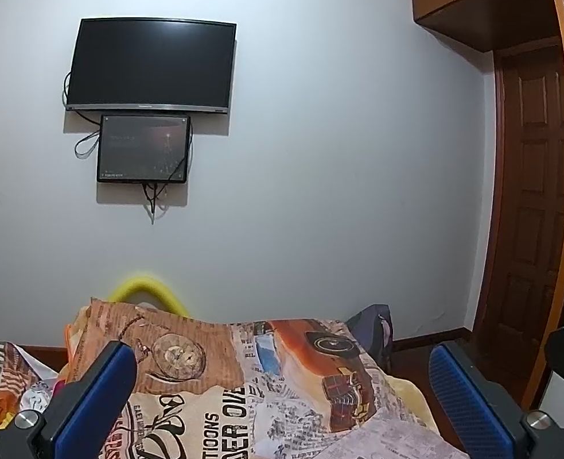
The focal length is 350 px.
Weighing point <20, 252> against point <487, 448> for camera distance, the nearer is point <487, 448>.
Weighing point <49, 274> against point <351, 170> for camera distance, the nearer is point <49, 274>.
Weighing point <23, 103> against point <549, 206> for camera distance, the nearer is point <23, 103>.
